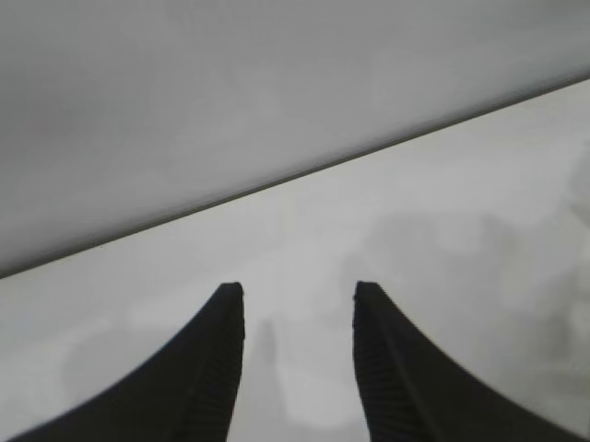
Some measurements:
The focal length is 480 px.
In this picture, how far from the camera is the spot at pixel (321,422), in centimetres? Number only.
27

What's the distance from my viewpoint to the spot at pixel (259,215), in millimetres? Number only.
311

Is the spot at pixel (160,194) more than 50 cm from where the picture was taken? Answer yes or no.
No

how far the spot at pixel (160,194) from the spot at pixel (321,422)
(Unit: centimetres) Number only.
16

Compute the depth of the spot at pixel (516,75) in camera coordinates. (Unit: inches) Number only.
14

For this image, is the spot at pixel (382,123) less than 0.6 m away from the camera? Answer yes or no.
Yes

